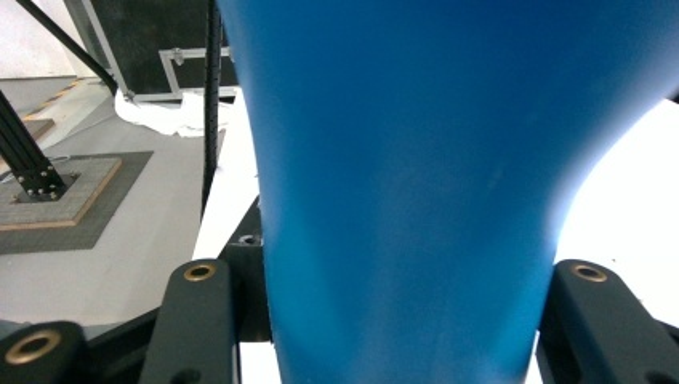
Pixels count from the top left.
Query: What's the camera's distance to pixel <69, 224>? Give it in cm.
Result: I'd say 138.1 centimetres.
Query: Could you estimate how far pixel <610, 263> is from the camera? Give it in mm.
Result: 236 millimetres or so.
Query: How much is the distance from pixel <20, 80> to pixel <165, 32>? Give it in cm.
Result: They're about 162.5 centimetres apart.
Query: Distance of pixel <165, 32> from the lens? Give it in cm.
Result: Its depth is about 211.9 centimetres.
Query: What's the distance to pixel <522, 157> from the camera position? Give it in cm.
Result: Somewhere near 4.4 centimetres.
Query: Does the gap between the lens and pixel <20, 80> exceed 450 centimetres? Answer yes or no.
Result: no
